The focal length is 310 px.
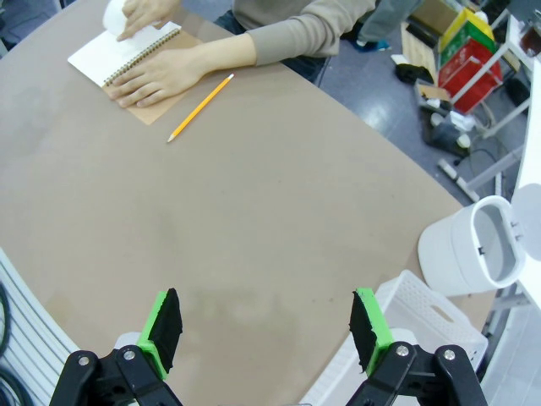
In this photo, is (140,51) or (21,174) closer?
(21,174)

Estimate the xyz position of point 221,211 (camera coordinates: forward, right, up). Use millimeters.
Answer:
(443, -73, -1)

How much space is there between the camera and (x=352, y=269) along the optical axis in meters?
0.448

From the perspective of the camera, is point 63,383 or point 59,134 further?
point 59,134

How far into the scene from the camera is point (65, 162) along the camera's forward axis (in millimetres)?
423

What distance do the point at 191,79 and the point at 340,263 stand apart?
38.9cm

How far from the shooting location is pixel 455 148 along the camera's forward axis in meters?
1.708

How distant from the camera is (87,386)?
7.4 cm

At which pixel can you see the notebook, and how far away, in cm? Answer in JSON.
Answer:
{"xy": [119, 51], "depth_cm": 50.2}

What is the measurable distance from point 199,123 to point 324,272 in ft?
1.009

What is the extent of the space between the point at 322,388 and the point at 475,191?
1.852 meters

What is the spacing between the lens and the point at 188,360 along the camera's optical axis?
37.1cm

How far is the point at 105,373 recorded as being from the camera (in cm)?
8.4

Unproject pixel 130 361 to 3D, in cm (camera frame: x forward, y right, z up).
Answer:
(8.6, -4.6, -5.0)

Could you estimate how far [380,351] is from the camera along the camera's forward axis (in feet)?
0.314

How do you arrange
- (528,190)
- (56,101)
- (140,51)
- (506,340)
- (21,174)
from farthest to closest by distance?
1. (506,340)
2. (140,51)
3. (56,101)
4. (21,174)
5. (528,190)

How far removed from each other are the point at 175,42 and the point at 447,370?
64.6cm

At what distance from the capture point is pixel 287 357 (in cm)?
39.4
